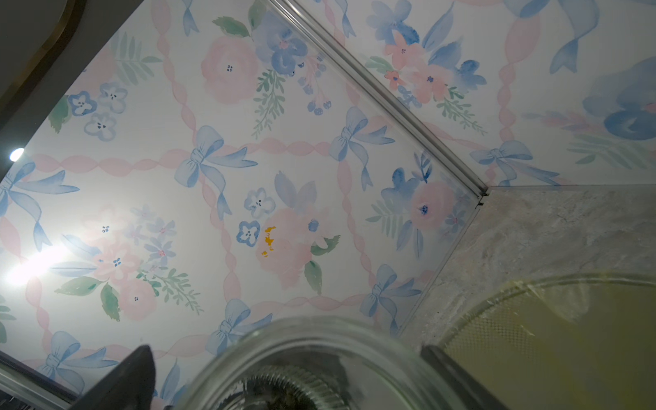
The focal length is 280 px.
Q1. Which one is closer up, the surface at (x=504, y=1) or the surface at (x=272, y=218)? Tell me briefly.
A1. The surface at (x=504, y=1), I think.

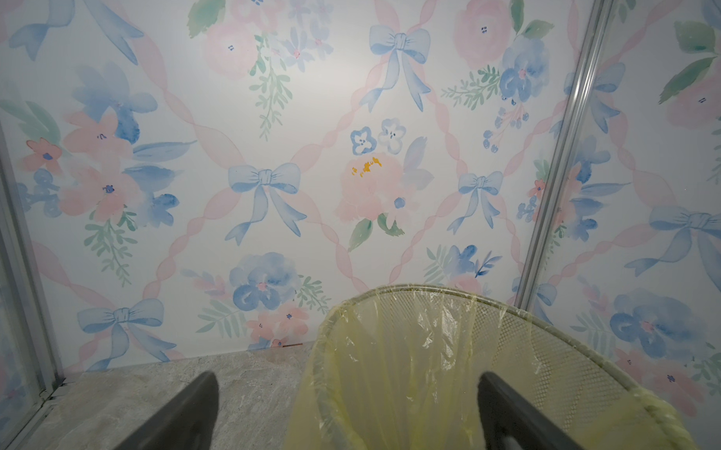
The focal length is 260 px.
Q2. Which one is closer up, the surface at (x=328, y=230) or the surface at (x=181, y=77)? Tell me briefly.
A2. The surface at (x=181, y=77), I think.

